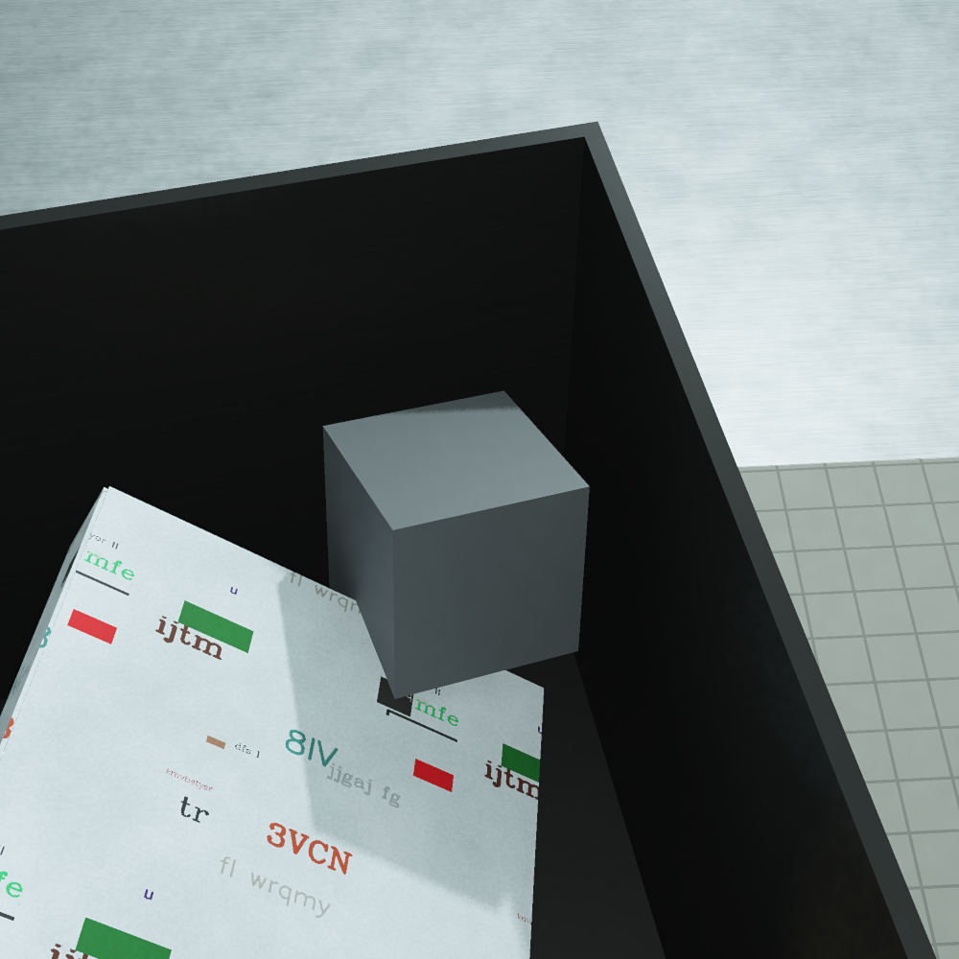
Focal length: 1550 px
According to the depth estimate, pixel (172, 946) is 28.8cm from the camera.
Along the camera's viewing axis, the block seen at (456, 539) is 34.4cm out.
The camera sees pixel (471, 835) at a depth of 34.5cm.
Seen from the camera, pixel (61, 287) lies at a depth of 39.4cm.
